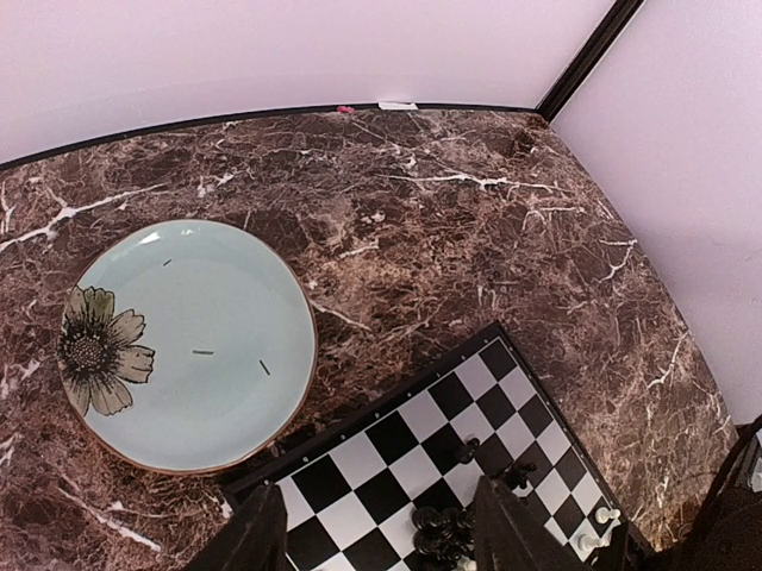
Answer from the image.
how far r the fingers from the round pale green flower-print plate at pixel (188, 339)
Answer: roughly 23.6 cm
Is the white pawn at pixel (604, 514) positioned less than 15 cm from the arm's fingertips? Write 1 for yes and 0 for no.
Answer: 0
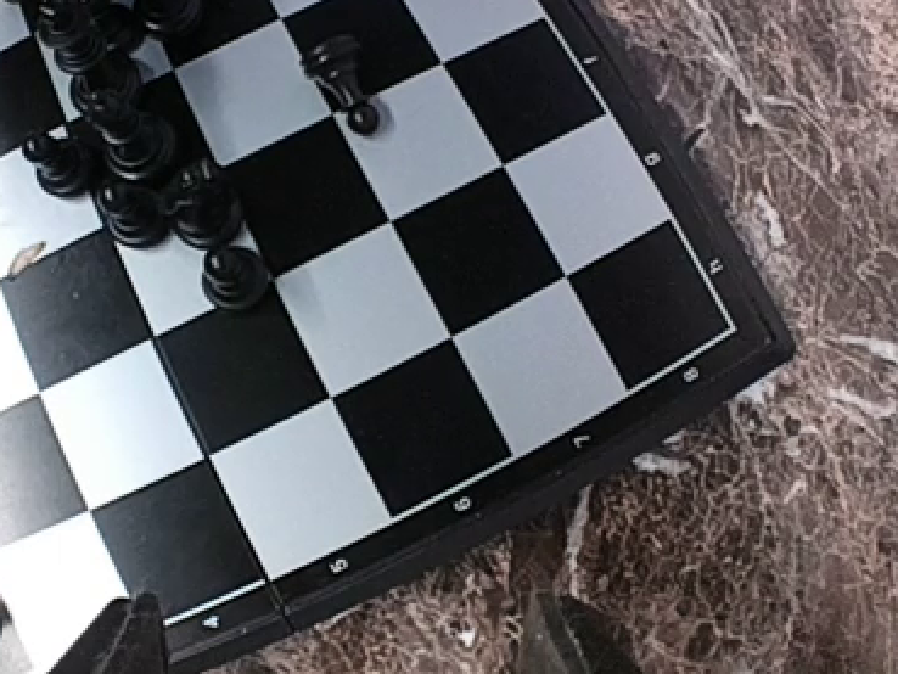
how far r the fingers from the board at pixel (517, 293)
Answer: roughly 11.4 cm
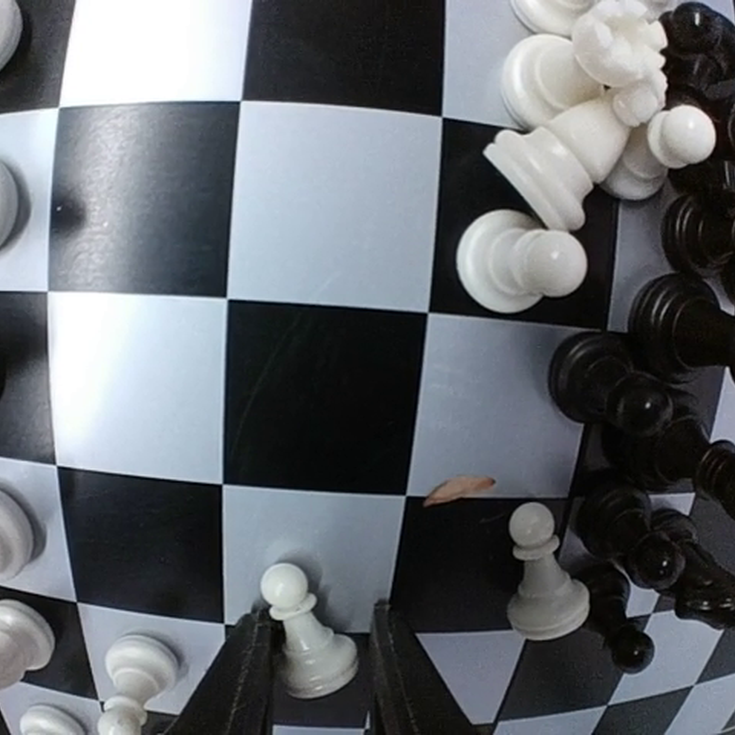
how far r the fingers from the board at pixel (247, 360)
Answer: roughly 5.6 cm
